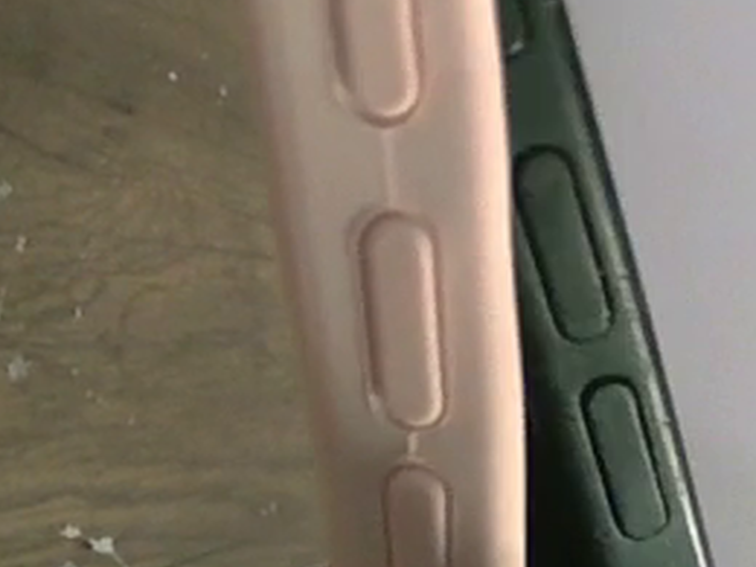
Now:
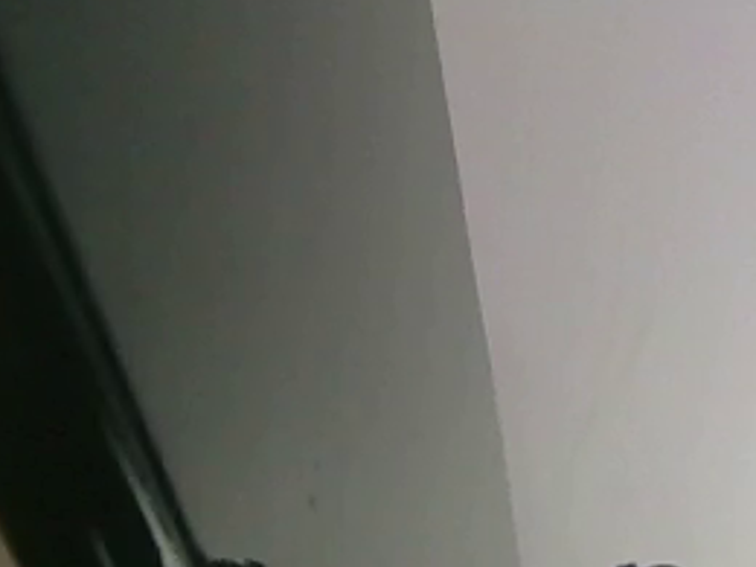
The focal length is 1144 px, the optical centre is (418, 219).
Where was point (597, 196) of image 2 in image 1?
out of view
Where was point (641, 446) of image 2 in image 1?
out of view
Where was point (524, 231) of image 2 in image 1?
out of view
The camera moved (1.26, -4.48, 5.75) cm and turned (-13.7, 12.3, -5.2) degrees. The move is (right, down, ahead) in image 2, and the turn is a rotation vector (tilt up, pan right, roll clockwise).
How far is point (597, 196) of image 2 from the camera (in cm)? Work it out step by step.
Match in image 1: out of view, so can't triangulate
Depth ≈ 74.0 cm
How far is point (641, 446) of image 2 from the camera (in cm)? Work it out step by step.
Match in image 1: out of view, so can't triangulate
Depth ≈ 75.4 cm
